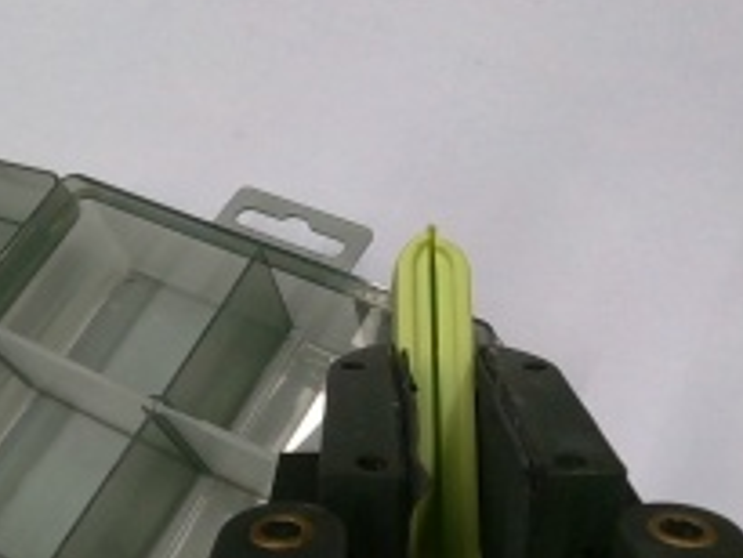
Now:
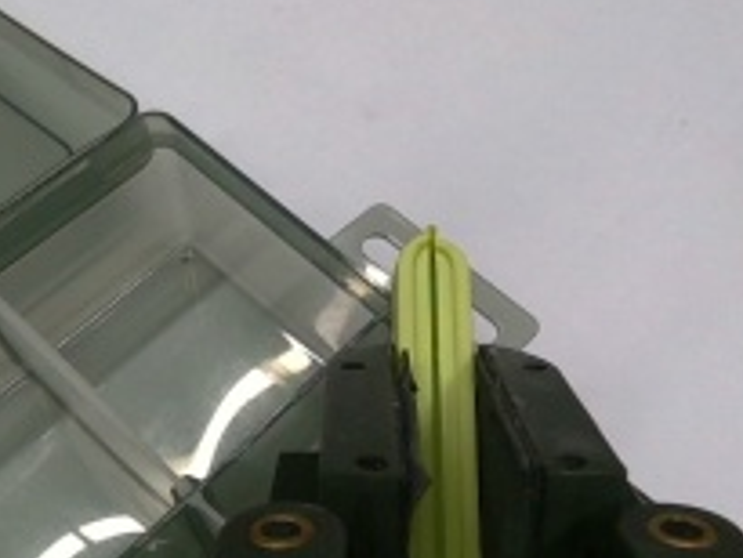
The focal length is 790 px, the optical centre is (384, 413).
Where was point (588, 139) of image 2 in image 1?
[410, 96]
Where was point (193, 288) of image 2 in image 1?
[141, 299]
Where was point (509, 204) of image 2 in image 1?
[360, 164]
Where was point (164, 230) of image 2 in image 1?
[109, 264]
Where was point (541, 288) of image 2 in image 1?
[399, 216]
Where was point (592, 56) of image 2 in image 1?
[398, 32]
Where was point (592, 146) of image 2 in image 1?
[414, 100]
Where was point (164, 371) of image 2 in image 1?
[137, 362]
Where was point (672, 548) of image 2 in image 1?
on the gripper
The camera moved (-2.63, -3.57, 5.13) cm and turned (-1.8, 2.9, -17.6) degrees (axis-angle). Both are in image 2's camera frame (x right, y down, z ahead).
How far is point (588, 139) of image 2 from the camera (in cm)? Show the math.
In image 1: (410, 96)
Lens distortion: small
Without the rotation = (410, 96) rotated by (1.8, -2.9, 17.6) degrees = (470, 85)
Shift in x = 470 - 588 = -118 px
Pixels from centre = 470 - 384 = 86 px
Depth = (focal length · move right - pixels from centre · move ahead) / shift = (790 · (-2.63) - 86 · 5.13) / (-118) = (-2077.7 - 441.18) / (-118) = -2518.88 / (-118) = 21.3 cm
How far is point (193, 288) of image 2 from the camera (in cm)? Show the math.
In image 1: (141, 299)
Lens distortion: small
Without the rotation = (141, 299) rotated by (1.8, -2.9, 17.6) degrees = (146, 196)
Shift in y = 196 - 288 = -92 px
Pixels from centre = 196 - 413 = -217 px
Depth = (focal length · move down - pixels from centre · move ahead) / shift = (790 · (-3.57) - (-217) · 5.13) / (-92) = (-2820.3 - (-1113.21)) / (-92) = -1707.09 / (-92) = 18.6 cm
